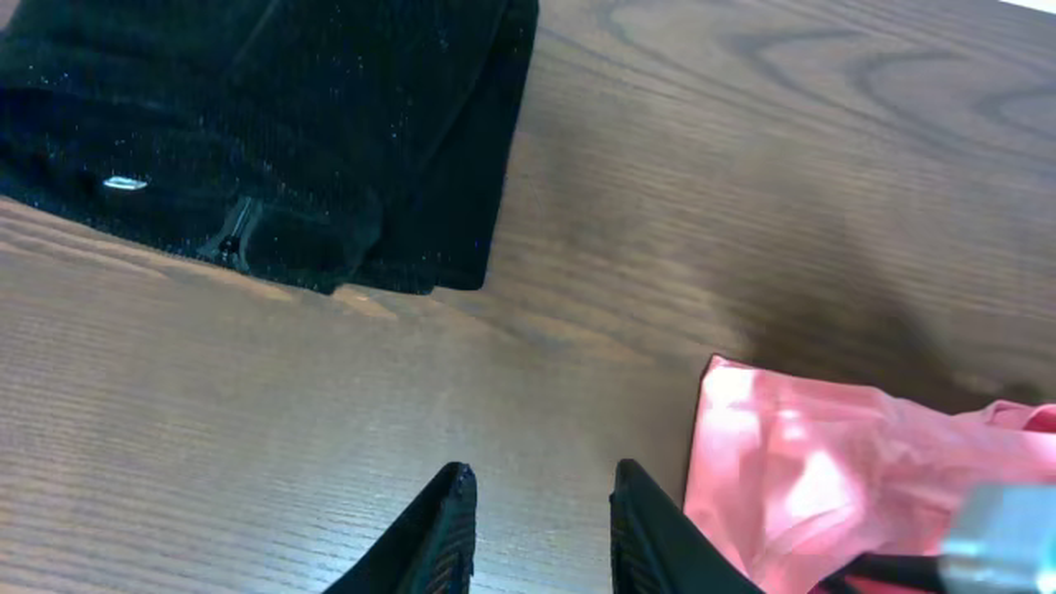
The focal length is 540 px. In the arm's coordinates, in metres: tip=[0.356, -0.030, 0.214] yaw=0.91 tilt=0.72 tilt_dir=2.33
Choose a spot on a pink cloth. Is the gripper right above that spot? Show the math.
Pink cloth: pixel (827, 477)
Going straight down, the gripper lands at: (476, 452)
Offset right in the picture ≈ 0.172 m
Offset up in the picture ≈ -0.009 m
Picture right, in the arm's axes = (cos(yaw), sin(yaw)) = (cos(0.91), sin(0.91)) = (0.614, 0.790)
Picture up, in the arm's axes = (-sin(yaw), cos(yaw)) = (-0.790, 0.614)
Move = offset right × picture right + offset up × picture up = 0.172 × (0.614, 0.790) + (-0.009) × (-0.790, 0.614) = (0.113, 0.130) m
New position = tip + move = (0.356, -0.030) + (0.113, 0.130) = (0.469, 0.100) m
Length of the move = √(0.113² + 0.130²) = 0.172 m
Lined up (within 0.02 m)? 0.172 ≥ 0.02, so no
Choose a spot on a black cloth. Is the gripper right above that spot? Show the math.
Black cloth: pixel (269, 134)
Going straight down, the gripper lands at: (476, 452)
Offset right in the picture ≈ -0.121 m
Offset up in the picture ≈ 0.166 m
Picture right, in the arm's axes = (cos(yaw), sin(yaw)) = (cos(0.91), sin(0.91)) = (0.614, 0.790)
Picture up, in the arm's axes = (-sin(yaw), cos(yaw)) = (-0.790, 0.614)
Move = offset right × picture right + offset up × picture up = -0.121 × (0.614, 0.790) + 0.166 × (-0.790, 0.614) = (-0.205, 0.006) m
New position = tip + move = (0.356, -0.030) + (-0.205, 0.006) = (0.151, -0.024) m
Length of the move = √((-0.205)² + 0.006²) = 0.205 m
Lined up (within 0.02 m)? 0.205 ≥ 0.02, so no
